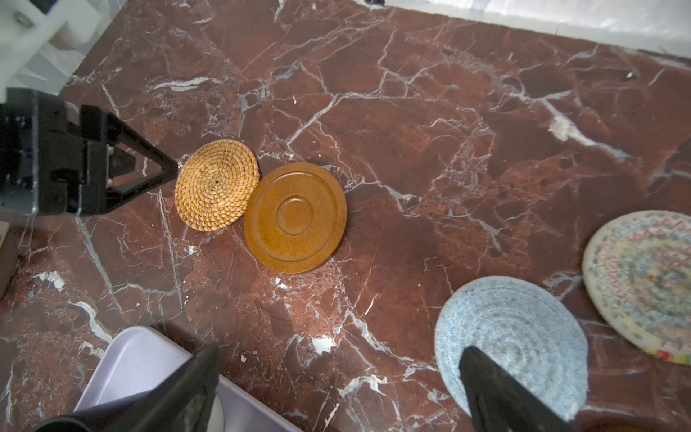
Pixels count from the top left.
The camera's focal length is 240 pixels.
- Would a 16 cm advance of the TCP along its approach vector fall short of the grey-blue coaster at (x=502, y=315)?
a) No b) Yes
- a)
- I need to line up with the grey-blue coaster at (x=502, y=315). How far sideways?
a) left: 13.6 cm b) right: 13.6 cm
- b)
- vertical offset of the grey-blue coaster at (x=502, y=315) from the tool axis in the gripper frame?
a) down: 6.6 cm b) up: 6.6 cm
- a)
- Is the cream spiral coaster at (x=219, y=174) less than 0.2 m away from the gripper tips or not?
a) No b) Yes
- a)
